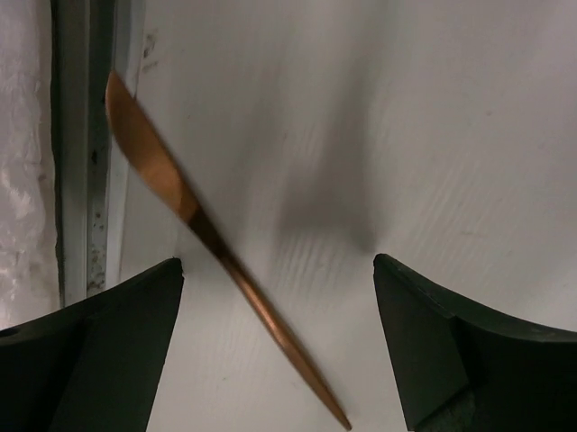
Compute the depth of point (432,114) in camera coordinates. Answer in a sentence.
It's about 13.3 cm away.
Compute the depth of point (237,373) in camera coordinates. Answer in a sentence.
It's about 18.5 cm away.
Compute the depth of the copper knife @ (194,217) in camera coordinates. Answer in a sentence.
It's about 14.2 cm away.
